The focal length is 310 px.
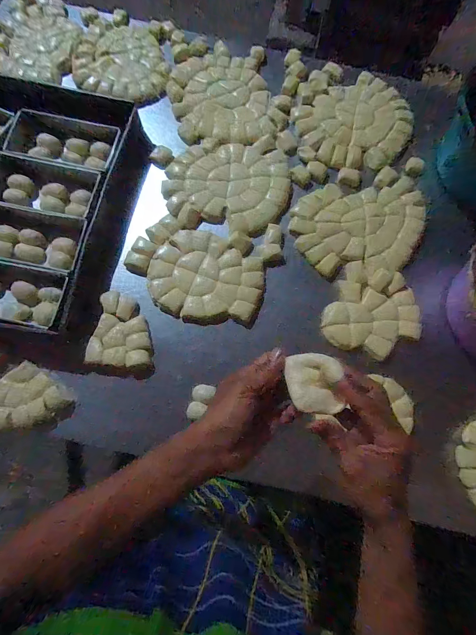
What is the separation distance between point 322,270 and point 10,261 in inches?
22.06

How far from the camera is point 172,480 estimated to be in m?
0.303

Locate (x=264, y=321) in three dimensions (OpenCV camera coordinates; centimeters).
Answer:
(4.7, 0.7, 56.8)

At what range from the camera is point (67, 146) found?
2.004ft

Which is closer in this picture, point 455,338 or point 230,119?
point 455,338

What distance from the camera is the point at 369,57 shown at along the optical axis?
0.681 meters

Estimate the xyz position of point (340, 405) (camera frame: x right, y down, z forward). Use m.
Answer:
(0.106, 0.090, 0.324)

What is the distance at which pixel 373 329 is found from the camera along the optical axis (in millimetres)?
555

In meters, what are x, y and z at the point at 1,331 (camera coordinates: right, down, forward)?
(-0.392, 0.023, 0.521)

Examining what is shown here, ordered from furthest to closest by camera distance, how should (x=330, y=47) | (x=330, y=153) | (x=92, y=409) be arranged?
(x=330, y=47) > (x=330, y=153) > (x=92, y=409)

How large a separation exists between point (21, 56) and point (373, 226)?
2.627ft

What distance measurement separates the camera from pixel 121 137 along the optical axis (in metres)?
0.577

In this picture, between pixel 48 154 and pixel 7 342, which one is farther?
pixel 48 154

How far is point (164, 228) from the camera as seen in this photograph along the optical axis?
596 mm

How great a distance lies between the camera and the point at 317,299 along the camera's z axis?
0.576 meters

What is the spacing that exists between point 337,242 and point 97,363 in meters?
0.478

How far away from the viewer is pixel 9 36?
0.664 metres

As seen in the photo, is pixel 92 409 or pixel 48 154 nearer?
pixel 92 409

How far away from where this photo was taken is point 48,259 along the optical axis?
0.569 meters

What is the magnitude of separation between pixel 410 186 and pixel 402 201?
0.044m

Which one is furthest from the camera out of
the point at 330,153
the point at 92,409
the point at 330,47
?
the point at 330,47

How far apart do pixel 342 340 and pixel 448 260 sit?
0.826 ft

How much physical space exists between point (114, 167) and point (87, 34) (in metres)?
0.372
